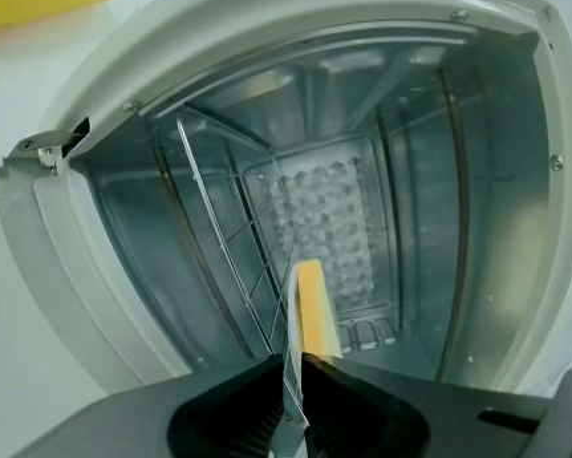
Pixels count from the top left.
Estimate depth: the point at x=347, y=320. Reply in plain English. It's about 32.7 centimetres away.
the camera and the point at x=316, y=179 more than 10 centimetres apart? yes
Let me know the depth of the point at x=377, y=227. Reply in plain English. It's roughly 28.8 centimetres from the lens.
